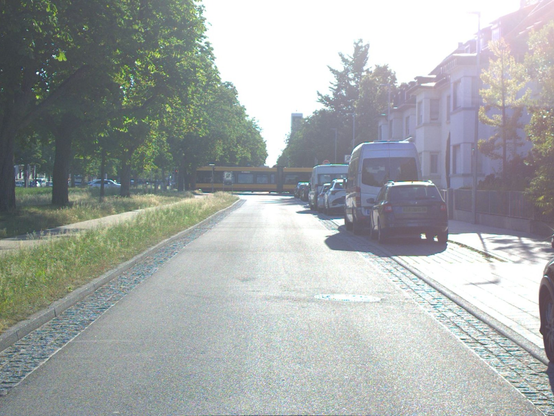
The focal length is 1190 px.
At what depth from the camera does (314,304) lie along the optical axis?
48.2ft

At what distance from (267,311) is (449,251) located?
13.5 meters

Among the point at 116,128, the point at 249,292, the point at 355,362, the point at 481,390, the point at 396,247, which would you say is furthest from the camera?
the point at 116,128

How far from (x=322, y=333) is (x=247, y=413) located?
169 inches

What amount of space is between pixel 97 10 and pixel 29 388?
22.5m

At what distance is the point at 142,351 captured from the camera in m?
10.6

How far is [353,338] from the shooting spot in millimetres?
11519

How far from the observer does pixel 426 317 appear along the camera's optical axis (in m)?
13.9

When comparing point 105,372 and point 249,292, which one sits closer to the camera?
point 105,372

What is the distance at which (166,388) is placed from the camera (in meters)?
8.63

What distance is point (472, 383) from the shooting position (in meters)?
9.20

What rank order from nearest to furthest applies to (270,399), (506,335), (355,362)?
(270,399) < (355,362) < (506,335)

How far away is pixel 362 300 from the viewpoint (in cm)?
1526

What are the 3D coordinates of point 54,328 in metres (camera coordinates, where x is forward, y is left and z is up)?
(12.37, 2.31, -1.25)

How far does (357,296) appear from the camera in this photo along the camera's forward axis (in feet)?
52.2

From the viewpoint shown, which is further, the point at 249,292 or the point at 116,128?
the point at 116,128

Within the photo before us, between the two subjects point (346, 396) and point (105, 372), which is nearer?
point (346, 396)

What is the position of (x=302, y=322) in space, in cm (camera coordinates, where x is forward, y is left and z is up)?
(1269, -27, -122)

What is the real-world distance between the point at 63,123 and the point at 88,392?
39.7 metres

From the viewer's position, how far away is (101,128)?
46.6 metres

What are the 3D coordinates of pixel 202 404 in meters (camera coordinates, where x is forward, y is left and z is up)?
(8.00, 0.50, -1.31)

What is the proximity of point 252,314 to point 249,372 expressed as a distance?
13.3 ft

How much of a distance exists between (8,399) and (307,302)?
7027 millimetres
